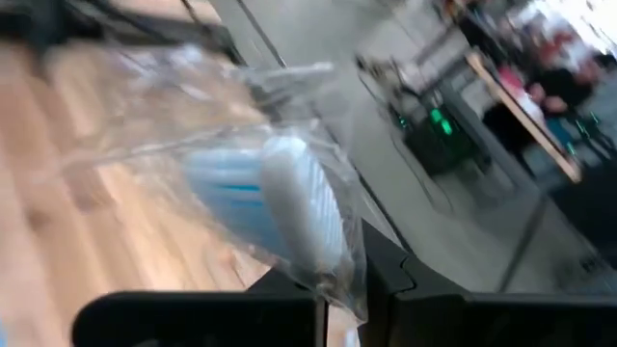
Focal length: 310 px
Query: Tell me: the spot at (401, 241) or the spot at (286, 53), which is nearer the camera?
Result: The spot at (401, 241).
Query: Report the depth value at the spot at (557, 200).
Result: 3.57 m.
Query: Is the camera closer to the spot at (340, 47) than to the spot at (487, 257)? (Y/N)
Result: N.
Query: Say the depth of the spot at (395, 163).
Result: 2.70 m.
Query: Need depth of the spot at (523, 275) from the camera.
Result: 2.86 m.
